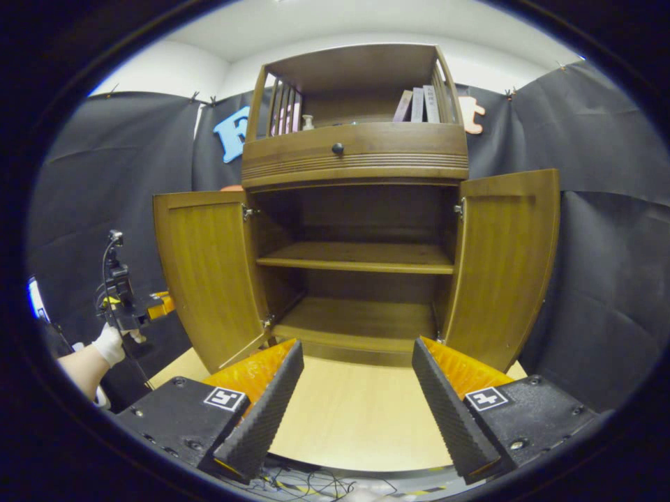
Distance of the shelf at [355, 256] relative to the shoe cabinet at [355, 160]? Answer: approximately 285mm
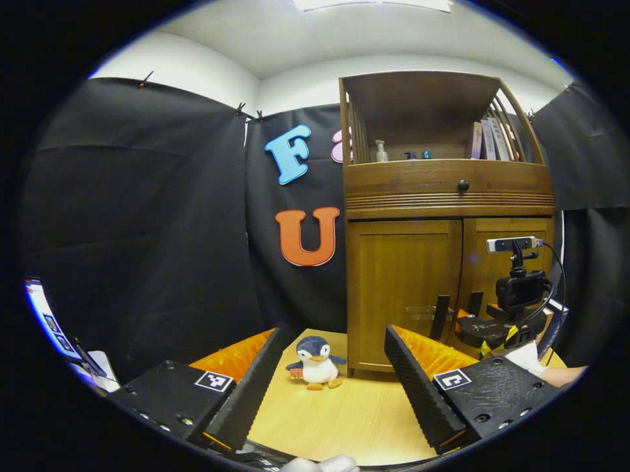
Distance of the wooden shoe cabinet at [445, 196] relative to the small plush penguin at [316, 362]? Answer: approximately 593mm
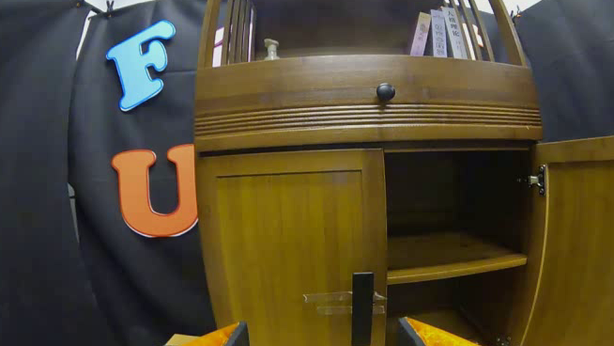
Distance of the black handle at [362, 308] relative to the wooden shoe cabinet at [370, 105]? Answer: approximately 315mm
